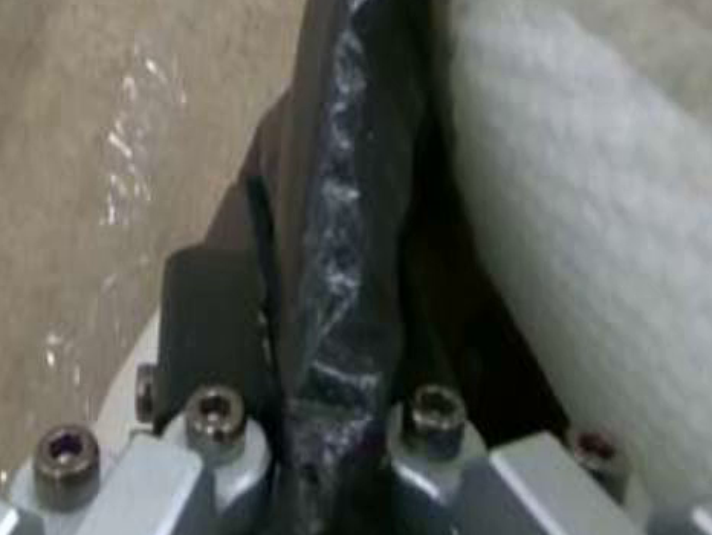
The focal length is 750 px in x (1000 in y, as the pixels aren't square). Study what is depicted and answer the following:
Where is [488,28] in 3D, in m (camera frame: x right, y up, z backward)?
(0.019, 0.027, -0.116)

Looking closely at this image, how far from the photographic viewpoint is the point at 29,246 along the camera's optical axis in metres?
0.46

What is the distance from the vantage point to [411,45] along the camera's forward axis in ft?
0.38

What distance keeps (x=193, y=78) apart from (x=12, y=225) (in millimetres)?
155

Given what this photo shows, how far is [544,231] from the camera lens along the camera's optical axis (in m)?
0.12

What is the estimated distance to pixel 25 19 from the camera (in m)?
0.51

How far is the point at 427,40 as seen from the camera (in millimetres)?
121

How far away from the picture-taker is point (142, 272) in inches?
18.82

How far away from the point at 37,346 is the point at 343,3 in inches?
15.25

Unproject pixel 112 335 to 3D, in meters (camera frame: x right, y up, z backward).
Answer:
(-0.155, -0.033, -0.458)

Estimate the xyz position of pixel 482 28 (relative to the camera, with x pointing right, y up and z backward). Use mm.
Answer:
(18, 27, -116)

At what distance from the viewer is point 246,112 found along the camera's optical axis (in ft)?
1.78

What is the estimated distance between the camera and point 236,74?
54.8 centimetres

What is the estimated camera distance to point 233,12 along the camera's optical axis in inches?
22.26
